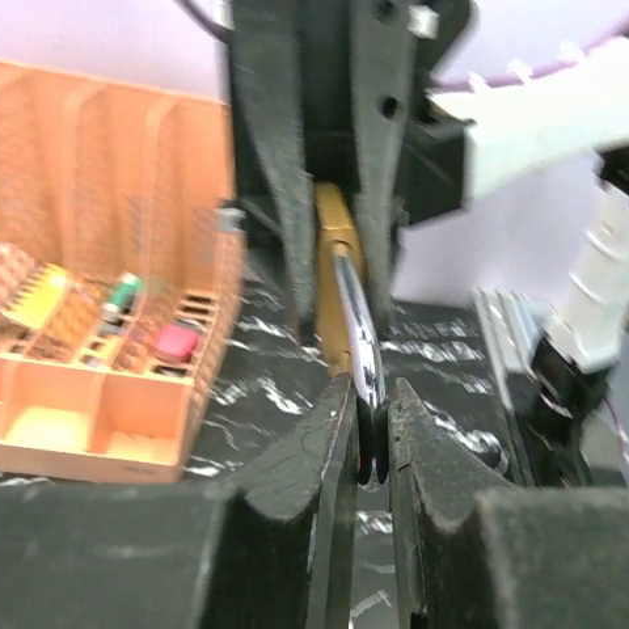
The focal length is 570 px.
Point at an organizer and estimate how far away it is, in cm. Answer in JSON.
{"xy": [68, 167], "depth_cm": 59.5}
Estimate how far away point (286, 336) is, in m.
0.764
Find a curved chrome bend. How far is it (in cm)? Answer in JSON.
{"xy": [364, 353], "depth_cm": 13.9}
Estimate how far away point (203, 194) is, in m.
0.702
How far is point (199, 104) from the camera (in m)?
0.637
